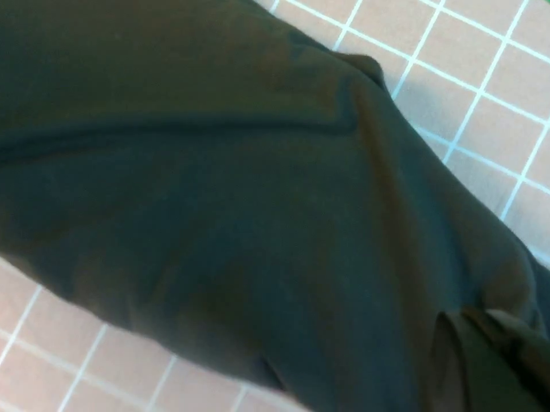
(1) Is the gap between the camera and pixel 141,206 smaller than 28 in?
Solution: yes
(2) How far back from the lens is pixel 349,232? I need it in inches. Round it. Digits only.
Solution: 12
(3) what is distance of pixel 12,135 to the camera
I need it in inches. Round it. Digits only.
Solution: 12
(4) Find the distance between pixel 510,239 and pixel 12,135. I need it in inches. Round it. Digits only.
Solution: 12
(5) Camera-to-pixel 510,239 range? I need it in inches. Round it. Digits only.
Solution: 12
